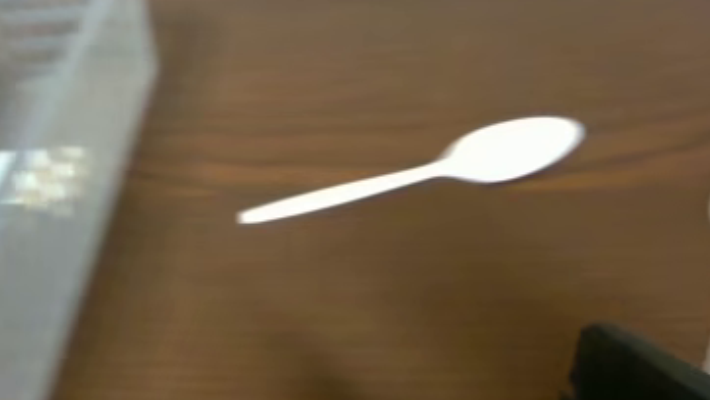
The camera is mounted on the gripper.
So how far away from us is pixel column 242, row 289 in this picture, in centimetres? 28.8 centimetres
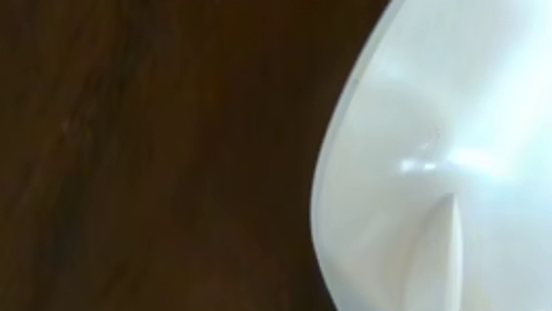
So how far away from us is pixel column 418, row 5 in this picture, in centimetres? 6.8 centimetres
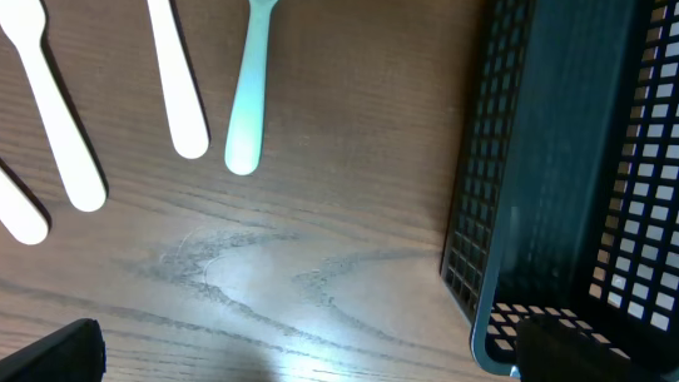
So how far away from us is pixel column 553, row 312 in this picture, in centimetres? 29.1 centimetres
